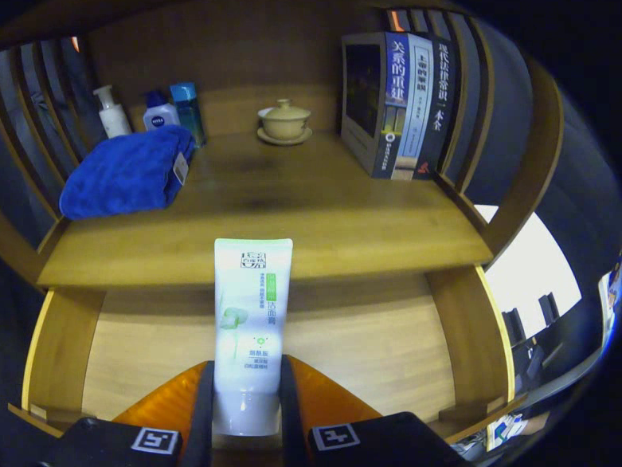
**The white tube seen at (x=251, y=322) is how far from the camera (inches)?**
Approx. 4.7 in.

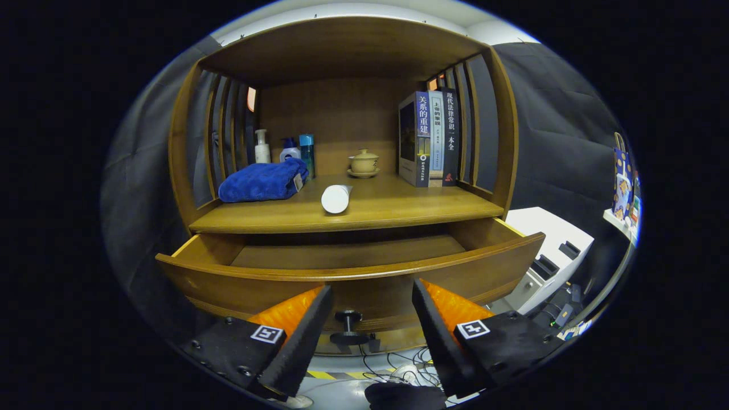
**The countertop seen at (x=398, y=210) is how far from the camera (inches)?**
Approx. 10.7 in.

